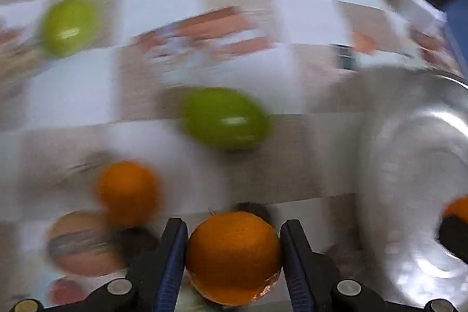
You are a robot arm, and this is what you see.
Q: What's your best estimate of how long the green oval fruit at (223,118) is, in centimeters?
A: 5.2 centimeters
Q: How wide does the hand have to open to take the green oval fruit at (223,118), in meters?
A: 0.035 meters
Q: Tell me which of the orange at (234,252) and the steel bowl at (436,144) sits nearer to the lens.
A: The orange
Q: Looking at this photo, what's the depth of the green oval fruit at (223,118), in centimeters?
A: 17.9 centimeters
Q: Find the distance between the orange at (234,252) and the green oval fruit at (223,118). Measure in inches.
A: 3.6 inches
